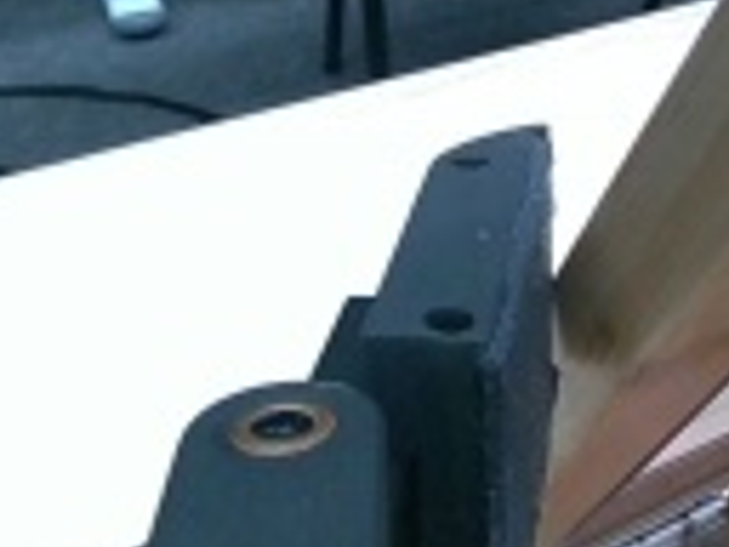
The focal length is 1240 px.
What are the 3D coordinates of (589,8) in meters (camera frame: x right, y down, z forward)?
(0.323, -0.382, 1.745)

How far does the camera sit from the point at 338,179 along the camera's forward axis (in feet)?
1.43

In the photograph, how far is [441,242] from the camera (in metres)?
0.09

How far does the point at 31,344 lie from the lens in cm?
38.1

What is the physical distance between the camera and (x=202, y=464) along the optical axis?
0.236 ft

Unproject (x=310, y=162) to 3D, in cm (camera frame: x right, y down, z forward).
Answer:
(-1.7, -3.9, 44.3)

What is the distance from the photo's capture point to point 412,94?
475mm

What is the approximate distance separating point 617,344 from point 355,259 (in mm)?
291

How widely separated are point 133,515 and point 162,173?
0.477 feet

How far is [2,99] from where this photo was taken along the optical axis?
1.68 m

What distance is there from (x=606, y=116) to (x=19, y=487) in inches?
9.32

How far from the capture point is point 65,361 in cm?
37.5

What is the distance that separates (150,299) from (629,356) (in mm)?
294

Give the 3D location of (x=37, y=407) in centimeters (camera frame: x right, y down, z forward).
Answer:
(-8.5, 3.5, 36.1)

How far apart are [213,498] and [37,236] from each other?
1.191 feet

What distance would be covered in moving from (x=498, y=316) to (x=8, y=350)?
1.037 ft

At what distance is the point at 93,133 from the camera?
5.306ft

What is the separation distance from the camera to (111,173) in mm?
442
